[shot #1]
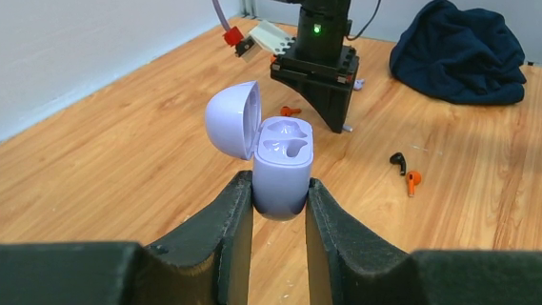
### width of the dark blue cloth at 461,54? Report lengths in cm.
~17.9 centimetres

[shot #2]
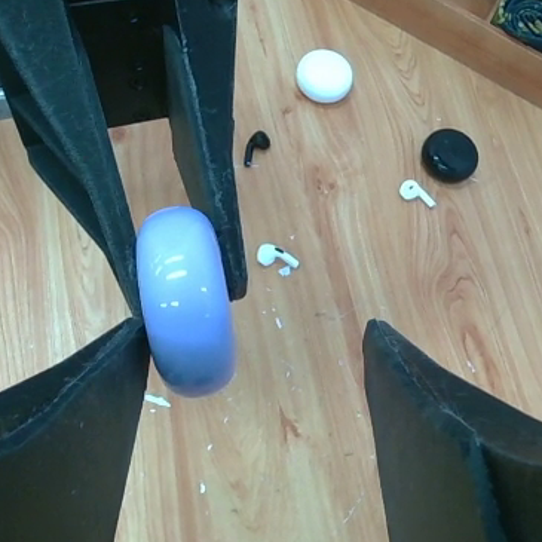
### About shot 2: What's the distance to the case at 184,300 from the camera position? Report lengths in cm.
~13.1 centimetres

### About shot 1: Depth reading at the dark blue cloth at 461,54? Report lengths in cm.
~53.2 centimetres

